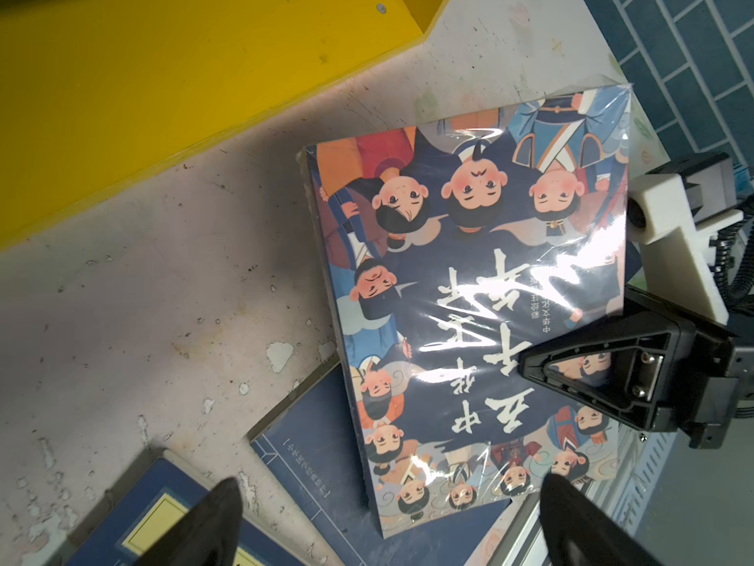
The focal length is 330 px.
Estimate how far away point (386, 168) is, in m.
0.176
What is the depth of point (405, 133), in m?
0.174
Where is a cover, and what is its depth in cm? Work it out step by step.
Location: (471, 211)
Edges: (342, 341), (621, 287)
Size in pixels = sqrt((621 - 342)**2 + (341 - 287)**2) = 284 px
Physical size ~ 17.3 cm
Depth = focal length * physical size / size in pixels = 330 * 17.3 / 284 = 20.1 cm
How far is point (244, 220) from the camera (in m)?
0.246
